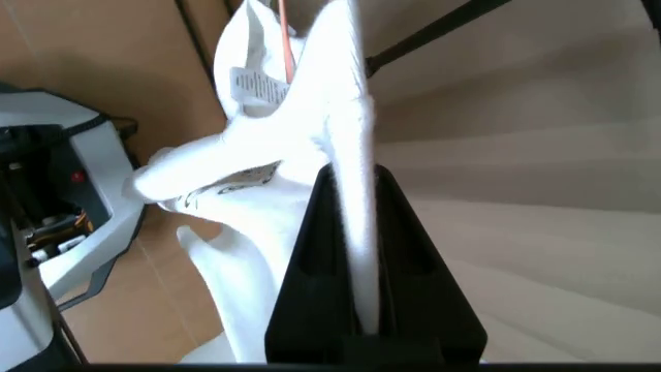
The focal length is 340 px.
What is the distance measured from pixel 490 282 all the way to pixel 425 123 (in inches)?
17.35

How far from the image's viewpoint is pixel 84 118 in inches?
31.18

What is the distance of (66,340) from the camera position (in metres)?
0.318

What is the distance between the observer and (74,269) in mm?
830

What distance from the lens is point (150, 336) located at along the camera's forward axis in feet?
3.724

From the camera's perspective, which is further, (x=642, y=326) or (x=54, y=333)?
(x=642, y=326)

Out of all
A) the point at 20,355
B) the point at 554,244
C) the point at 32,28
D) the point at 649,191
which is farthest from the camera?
the point at 32,28

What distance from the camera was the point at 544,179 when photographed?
2.017ft

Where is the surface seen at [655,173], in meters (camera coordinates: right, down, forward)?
(0.454, -0.018, 0.450)

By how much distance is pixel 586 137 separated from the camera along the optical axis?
517 mm

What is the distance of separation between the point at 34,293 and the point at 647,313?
0.844 m

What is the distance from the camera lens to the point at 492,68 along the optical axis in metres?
0.623

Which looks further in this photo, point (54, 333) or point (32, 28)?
point (32, 28)

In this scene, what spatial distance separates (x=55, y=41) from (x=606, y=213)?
1.378 meters

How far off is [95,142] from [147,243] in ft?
1.366

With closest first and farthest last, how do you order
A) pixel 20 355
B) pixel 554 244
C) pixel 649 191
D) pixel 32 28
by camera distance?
1. pixel 20 355
2. pixel 649 191
3. pixel 554 244
4. pixel 32 28

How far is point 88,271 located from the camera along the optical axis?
85.3 centimetres

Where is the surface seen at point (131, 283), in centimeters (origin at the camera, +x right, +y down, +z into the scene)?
(-64.7, 32.3, 108.8)

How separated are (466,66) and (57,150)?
37.31 inches

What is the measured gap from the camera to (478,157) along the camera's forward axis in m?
0.739

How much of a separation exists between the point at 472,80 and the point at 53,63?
1122 mm

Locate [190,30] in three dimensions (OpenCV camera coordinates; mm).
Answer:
(-456, -520, 1098)
